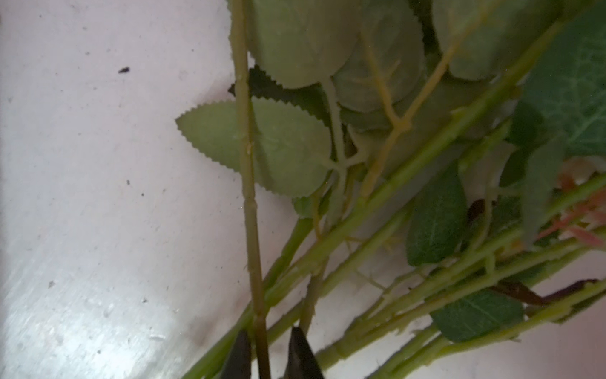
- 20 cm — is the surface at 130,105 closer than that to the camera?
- yes
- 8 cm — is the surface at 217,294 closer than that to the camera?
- no
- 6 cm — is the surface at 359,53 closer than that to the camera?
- no
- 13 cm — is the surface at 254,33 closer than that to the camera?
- yes
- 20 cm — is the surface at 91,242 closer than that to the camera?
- yes
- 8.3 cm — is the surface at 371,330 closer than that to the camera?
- no
